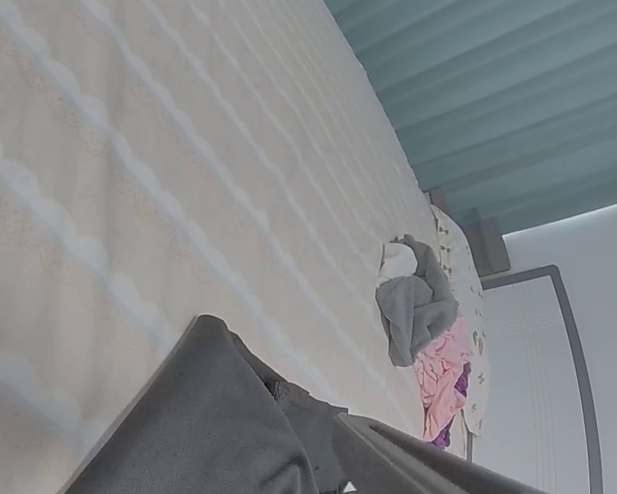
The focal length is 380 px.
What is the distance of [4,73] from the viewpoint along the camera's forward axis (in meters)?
0.150

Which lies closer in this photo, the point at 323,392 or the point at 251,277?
the point at 251,277

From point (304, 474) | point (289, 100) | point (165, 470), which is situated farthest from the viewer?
point (289, 100)

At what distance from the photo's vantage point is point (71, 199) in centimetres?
17.7

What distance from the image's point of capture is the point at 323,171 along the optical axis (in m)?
0.546

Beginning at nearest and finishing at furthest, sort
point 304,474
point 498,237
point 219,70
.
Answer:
point 304,474 < point 219,70 < point 498,237

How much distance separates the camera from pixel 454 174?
6.148ft

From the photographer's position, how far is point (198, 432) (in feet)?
0.674

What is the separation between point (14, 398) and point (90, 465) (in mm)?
51

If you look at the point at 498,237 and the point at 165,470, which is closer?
the point at 165,470

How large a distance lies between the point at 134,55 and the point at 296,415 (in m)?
0.321

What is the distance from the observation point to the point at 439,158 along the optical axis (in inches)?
71.93

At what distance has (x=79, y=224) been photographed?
0.180 m

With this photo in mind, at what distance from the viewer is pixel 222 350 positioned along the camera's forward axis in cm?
23.8

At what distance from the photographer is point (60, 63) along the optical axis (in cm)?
18.8

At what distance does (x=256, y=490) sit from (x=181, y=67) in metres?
0.346

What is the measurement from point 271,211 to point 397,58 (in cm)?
142.6

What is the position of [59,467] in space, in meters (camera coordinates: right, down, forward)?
(-0.108, 0.108, 0.135)

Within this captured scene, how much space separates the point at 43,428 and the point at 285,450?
0.193m

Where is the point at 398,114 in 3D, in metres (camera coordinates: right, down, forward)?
(0.421, -0.574, 1.702)

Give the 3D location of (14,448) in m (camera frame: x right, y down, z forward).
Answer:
(-0.120, 0.093, 0.118)

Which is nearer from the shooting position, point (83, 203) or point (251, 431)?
point (83, 203)

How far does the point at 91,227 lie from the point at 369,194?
613 mm
